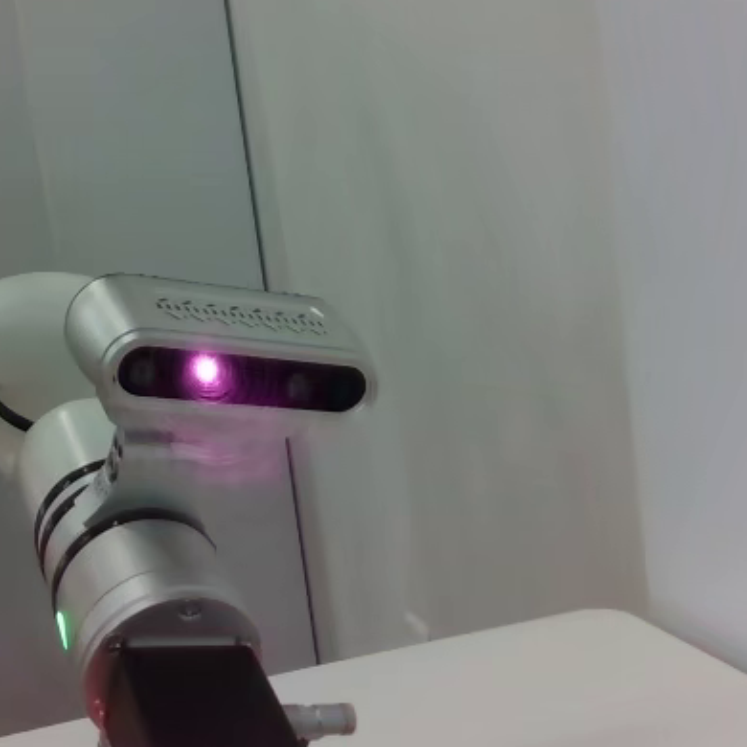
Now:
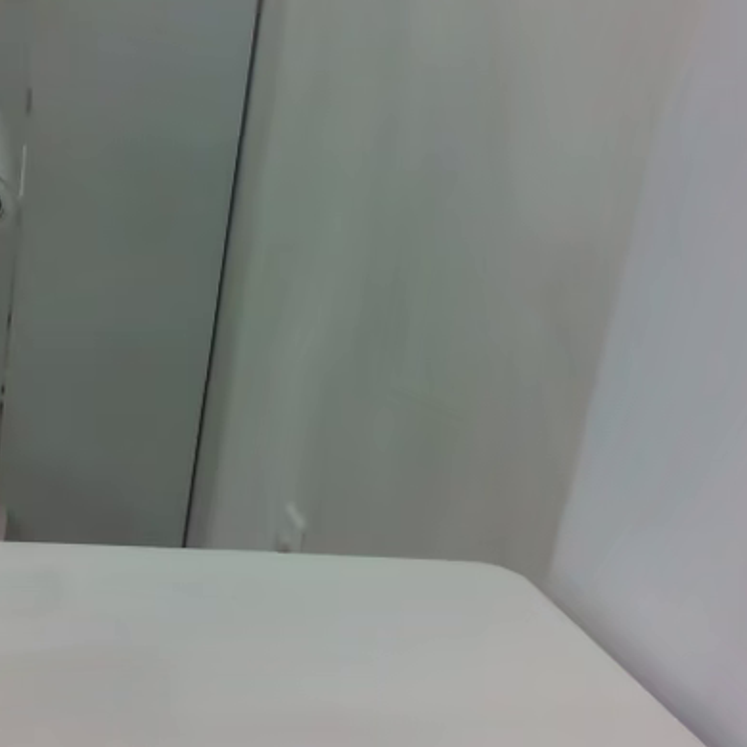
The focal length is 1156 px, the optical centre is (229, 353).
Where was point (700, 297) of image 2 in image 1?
[700, 329]
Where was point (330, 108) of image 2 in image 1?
[345, 249]
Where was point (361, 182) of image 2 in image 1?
[391, 306]
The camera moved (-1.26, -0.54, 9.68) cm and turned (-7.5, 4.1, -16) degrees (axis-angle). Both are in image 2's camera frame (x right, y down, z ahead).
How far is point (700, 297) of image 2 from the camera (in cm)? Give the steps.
Same point in image 1: (700, 329)
Lens distortion: small
Corrected for the turn = (700, 329) rotated by (7.5, -4.1, 16) degrees = (618, 298)
Parallax in x = 618 - 700 = -82 px
Pixels from centre = 618 - 229 = 389 px
Depth = (focal length × move right - pixels from centre × move ahead) / parallax = (1156 × (-1.26) - 389 × 9.68) / (-82) = (-1456.56 - 3765.52) / (-82) = -5222.08 / (-82) = 63.7 cm
